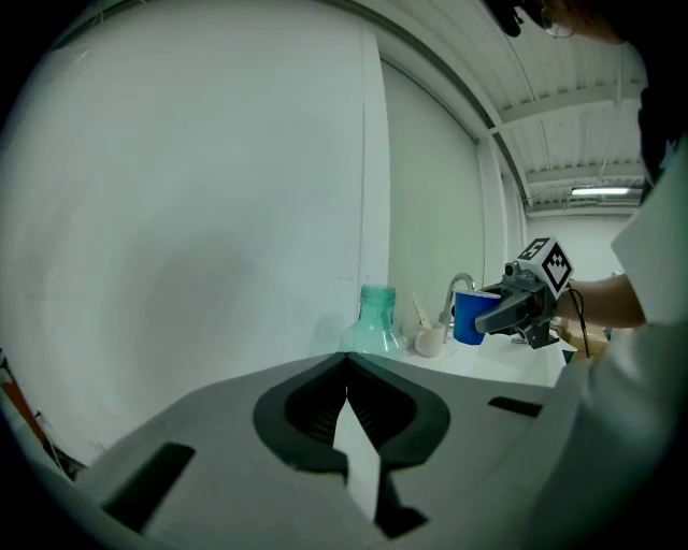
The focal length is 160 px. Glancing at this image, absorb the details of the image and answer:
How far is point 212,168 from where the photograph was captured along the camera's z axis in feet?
0.776

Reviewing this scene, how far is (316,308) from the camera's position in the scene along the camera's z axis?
1.166 feet

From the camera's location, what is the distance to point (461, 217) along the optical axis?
38.29 inches

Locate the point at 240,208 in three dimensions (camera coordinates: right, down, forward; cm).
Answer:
(-20.1, -12.3, 27.2)

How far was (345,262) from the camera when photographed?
1.259 feet

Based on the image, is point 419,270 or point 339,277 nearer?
point 339,277

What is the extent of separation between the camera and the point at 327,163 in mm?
348

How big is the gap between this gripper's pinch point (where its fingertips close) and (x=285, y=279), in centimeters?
25.0

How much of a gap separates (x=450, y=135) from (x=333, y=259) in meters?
1.534

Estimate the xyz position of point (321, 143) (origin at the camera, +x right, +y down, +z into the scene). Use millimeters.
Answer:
(-54, -318, 337)

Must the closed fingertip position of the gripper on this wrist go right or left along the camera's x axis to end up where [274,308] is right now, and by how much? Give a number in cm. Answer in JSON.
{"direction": "left", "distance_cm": 14.9}

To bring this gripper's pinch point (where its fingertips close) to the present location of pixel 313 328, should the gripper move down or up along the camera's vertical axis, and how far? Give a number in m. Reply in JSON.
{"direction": "down", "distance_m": 0.074}

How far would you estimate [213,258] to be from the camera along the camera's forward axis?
255mm

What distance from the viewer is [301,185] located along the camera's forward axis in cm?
32.5

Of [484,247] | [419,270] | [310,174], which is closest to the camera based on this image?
[310,174]

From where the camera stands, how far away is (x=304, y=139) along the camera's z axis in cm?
31.7

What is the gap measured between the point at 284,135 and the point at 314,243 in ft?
0.870

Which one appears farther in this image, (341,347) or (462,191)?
(462,191)

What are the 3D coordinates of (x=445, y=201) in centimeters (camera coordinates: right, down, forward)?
(60.5, -42.3, 83.0)

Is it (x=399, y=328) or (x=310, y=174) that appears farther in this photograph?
(x=399, y=328)

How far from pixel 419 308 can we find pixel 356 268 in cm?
25.4

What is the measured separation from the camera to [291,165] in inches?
12.23

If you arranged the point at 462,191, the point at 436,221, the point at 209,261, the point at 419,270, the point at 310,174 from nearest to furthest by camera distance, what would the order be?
the point at 209,261, the point at 310,174, the point at 419,270, the point at 436,221, the point at 462,191

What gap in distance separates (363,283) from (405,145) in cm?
71.4

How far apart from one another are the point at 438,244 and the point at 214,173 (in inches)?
36.33

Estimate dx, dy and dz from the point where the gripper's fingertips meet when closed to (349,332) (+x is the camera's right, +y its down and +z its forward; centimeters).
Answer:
(0.3, 5.7, 17.4)

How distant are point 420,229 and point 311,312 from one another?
2.001 ft
